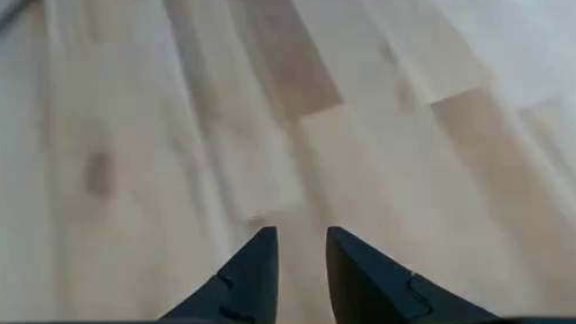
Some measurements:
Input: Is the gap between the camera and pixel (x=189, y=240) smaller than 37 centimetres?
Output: Yes
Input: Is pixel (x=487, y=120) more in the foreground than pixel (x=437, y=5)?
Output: Yes
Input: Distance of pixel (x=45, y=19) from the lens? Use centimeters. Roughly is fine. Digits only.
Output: 27
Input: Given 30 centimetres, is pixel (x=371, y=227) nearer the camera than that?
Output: Yes
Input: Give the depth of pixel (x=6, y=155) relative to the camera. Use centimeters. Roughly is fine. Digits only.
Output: 22
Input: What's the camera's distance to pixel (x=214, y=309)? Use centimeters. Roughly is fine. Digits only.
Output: 6
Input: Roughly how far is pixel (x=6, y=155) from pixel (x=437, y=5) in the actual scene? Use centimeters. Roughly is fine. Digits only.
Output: 29
